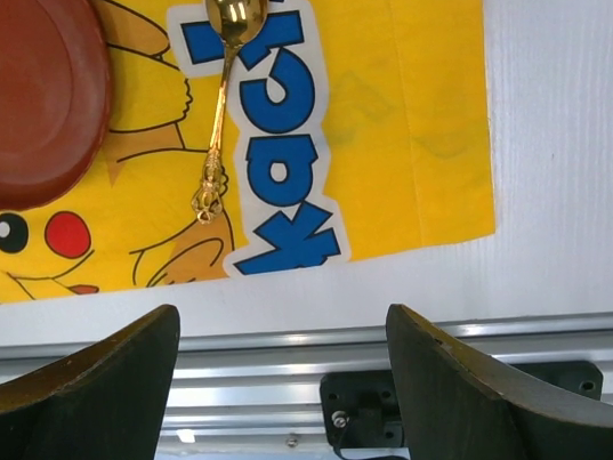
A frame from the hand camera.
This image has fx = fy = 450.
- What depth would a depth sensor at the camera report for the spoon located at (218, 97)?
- 26.7 centimeters
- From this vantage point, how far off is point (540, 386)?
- 8.3 centimeters
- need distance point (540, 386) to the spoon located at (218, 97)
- 23.4 centimeters
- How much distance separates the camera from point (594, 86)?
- 25.2 centimeters
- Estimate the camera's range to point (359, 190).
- 28.3 centimeters
